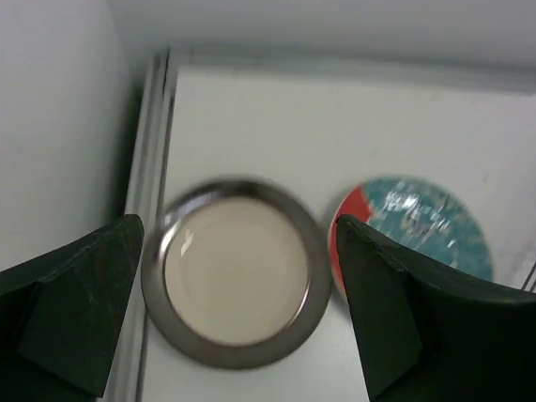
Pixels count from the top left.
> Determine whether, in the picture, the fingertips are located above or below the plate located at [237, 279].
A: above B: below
A: above
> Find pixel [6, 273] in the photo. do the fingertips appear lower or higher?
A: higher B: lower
A: higher
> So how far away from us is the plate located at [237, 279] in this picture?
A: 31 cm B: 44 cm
B: 44 cm
